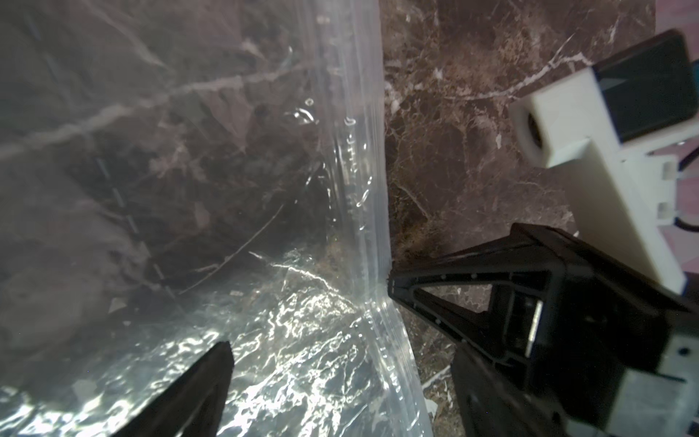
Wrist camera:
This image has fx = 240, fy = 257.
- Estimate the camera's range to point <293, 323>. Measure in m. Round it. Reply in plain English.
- Point <293, 323> is at a depth of 0.14 m.
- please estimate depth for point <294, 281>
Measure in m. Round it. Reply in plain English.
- Point <294, 281> has a depth from the camera of 0.14 m.
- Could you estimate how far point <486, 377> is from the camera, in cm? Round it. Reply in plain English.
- Point <486, 377> appears at a camera distance of 8 cm.
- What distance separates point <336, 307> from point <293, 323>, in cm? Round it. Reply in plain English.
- In the real scene, point <336, 307> and point <293, 323> are separated by 3 cm, point to point.
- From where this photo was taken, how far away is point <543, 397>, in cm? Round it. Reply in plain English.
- The camera is separated from point <543, 397> by 11 cm.
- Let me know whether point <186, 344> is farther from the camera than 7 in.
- no
